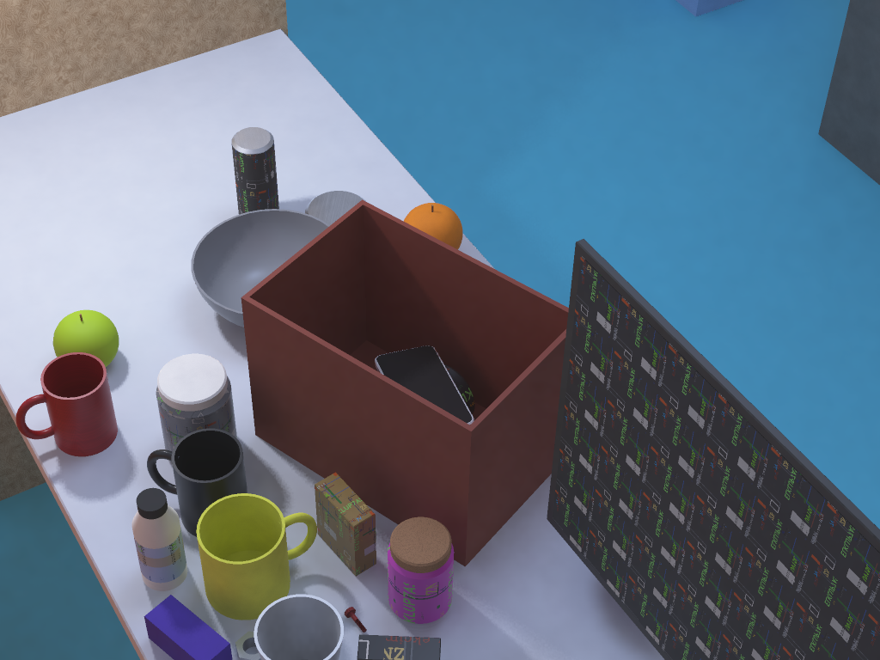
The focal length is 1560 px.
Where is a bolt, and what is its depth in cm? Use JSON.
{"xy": [351, 614], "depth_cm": 161.2}
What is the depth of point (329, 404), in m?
1.65
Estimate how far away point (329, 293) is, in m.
1.77
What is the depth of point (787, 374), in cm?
293.2
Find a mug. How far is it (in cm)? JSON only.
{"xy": [201, 463], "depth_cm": 170.1}
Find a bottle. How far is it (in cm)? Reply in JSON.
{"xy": [159, 541], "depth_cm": 158.0}
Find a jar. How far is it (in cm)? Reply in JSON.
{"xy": [420, 570], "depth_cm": 154.7}
